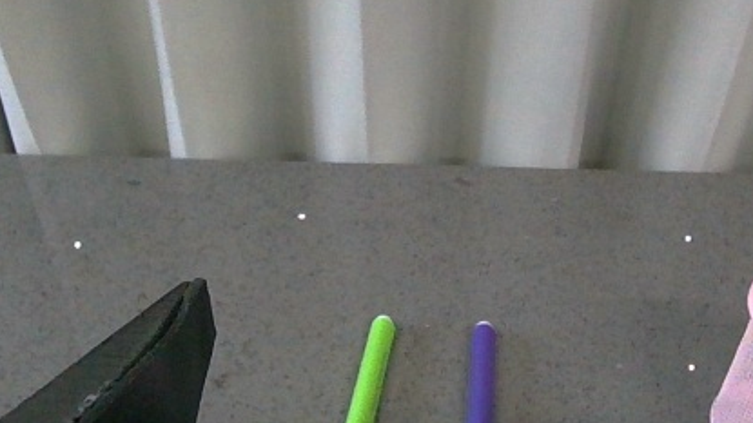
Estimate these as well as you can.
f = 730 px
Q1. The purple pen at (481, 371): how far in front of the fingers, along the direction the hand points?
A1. 9.4 in

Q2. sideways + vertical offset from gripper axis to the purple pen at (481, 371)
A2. right: 0.8 in; down: 10.3 in

